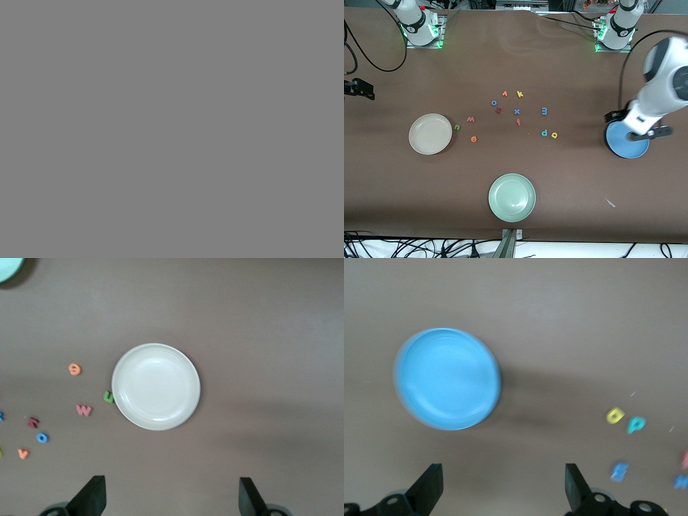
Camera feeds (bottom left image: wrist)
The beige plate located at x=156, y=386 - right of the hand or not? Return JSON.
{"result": false}
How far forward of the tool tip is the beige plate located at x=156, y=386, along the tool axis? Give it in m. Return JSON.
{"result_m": 0.378}
